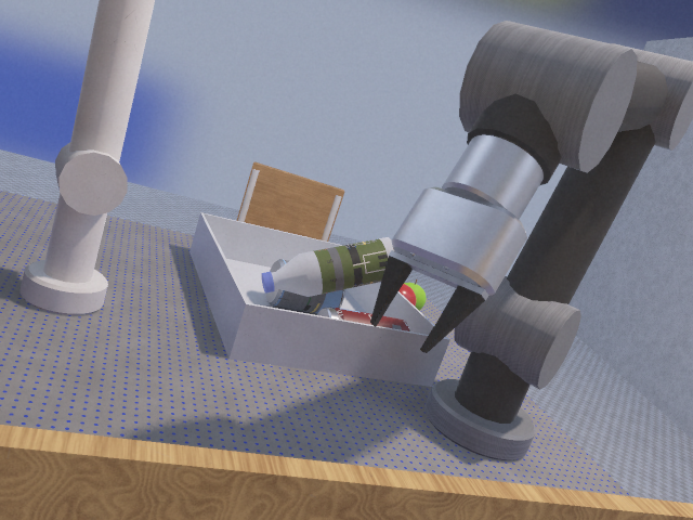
### What is the depth value of the bottle at [331, 269]?
Seen from the camera, the bottle at [331, 269] lies at a depth of 92.7 cm.

### How far does the spot at [498, 496] lie from the point of view of this shot?
From the viewpoint of this photo, the spot at [498, 496] is 46.0 cm away.

### please estimate depth for the spot at [550, 438]
As far as I can tell, the spot at [550, 438] is 87.5 cm from the camera.

### Compute the norm of the vector from the bottle at [331, 269] to the spot at [550, 438].
The spot at [550, 438] lies at a distance from the bottle at [331, 269] of about 38.2 cm.

### Of the spot at [354, 327] and the spot at [371, 472], which lies nearer to the camera?
Of the spot at [354, 327] and the spot at [371, 472], the lower depth value goes to the spot at [371, 472].

